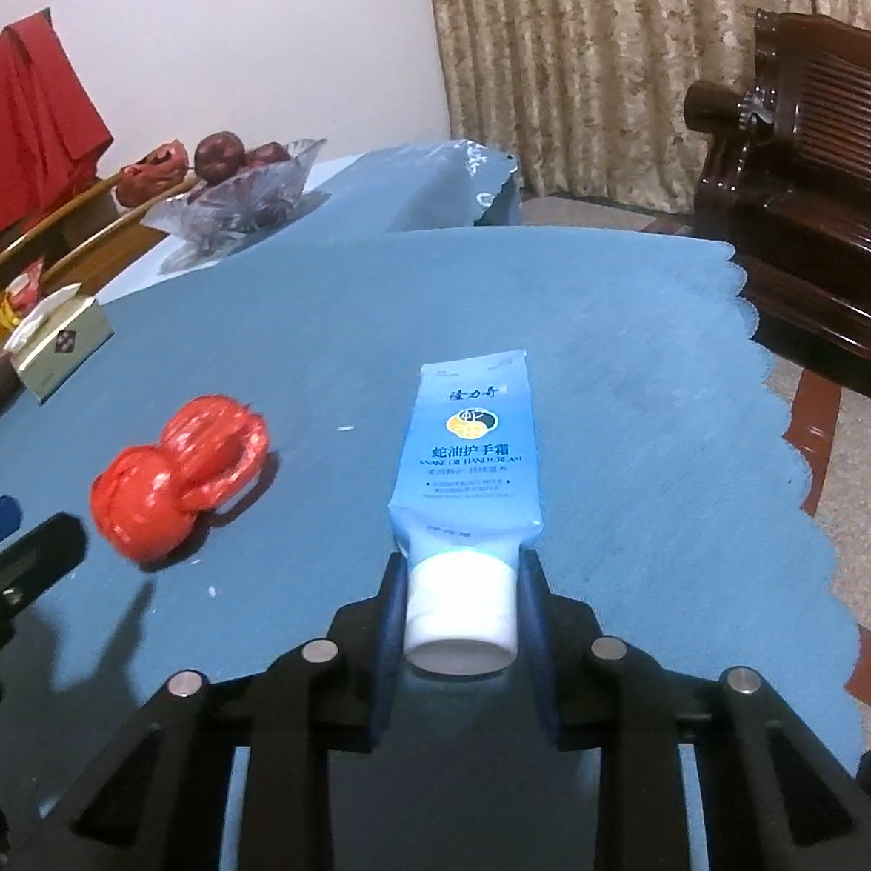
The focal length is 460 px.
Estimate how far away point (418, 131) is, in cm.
186.8
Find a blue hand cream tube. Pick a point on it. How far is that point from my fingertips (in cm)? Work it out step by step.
Where the fingertips would meet: at (466, 573), depth ≈ 12.9 cm
Blue hand cream tube: at (464, 506), depth ≈ 13.3 cm
Ahead = object depth − fingertip depth = 13.3 − 12.9 = 0.4 cm
Right of the fingertips ≈ -0.1 cm
Down from the fingertips ≈ -2.0 cm
Distance = √(ahead² + right² + down²) = √(0.4² + (-0.1)² + (-2.0)²) = 2.0 cm
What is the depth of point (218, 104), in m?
1.132
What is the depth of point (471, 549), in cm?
11.3
